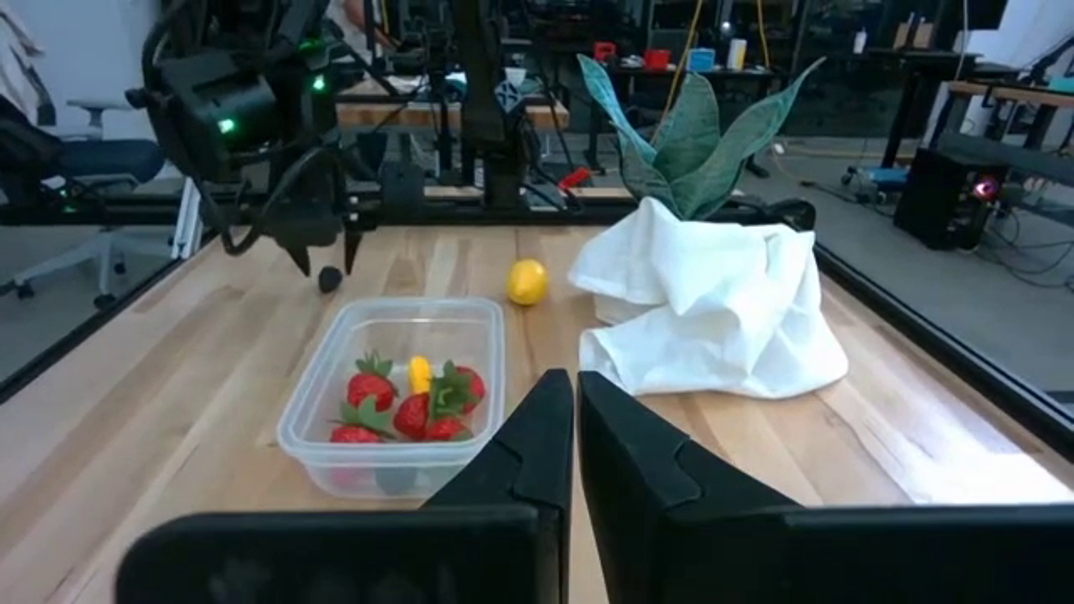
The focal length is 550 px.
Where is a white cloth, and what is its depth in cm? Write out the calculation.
Position in the image: (707, 287)
Endpoints: (705, 389), (711, 223)
Apparent size = sqrt((711 - 705)^2 + (389 - 223)^2) = 166 px
Physical size: about 12.6 cm
Depth = focal length * physical size / apparent size = 550 * 12.6 / 166 = 41.7 cm
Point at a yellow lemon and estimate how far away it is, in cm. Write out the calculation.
Position in the image: (527, 279)
Endpoints: (527, 259), (527, 304)
Apparent size = 304 - 259 = 45 px
Physical size: about 4.3 cm
Depth = focal length * physical size / apparent size = 550 * 4.3 / 45 = 52.6 cm
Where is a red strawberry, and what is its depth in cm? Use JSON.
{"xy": [411, 416], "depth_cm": 32.9}
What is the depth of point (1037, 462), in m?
0.351
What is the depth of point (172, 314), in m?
0.491
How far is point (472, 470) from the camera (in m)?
0.066
